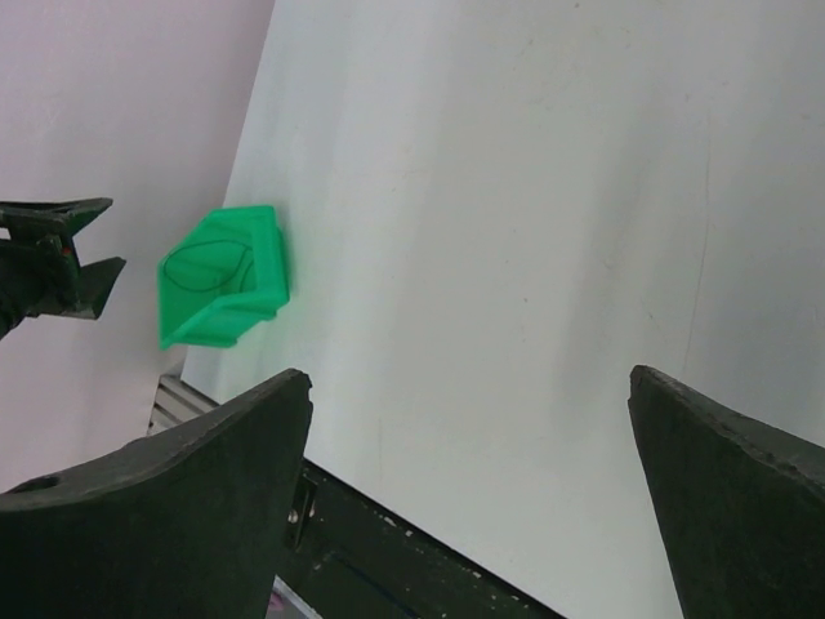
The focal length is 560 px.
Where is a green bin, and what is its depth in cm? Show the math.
Pixel: (222, 274)
Edges: (217, 210), (226, 345)
Apparent span = √((226 - 217)² + (345 - 210)²) = 135 px
True span ≈ 16.6 cm
Depth = focal length · true span / apparent span = 560 · 16.6 / 135 = 68.9 cm
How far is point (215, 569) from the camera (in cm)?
9.4
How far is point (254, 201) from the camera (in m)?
0.728
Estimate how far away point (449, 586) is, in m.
0.438
